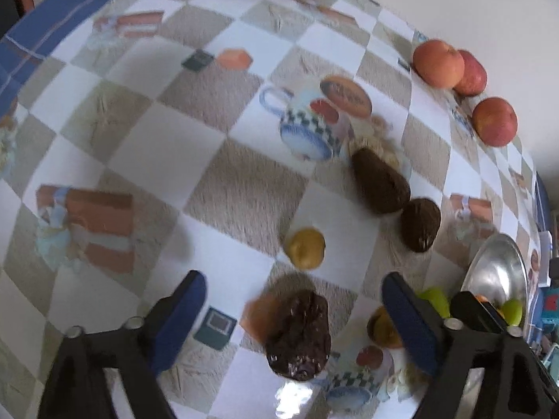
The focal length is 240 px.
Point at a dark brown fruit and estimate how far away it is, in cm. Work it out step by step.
Location: (386, 188)
Opposite edges: (366, 148), (396, 211)
Apparent size = sqrt((396 - 366)**2 + (211 - 148)**2) = 70 px
Physical size ~ 5.0 cm
Depth = focal length * physical size / apparent size = 240 * 5.0 / 70 = 17.1 cm
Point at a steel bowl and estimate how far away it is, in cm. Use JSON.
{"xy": [495, 275], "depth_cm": 21.3}
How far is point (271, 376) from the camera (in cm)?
12.6
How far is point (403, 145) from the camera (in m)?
0.202
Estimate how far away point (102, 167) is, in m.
0.124
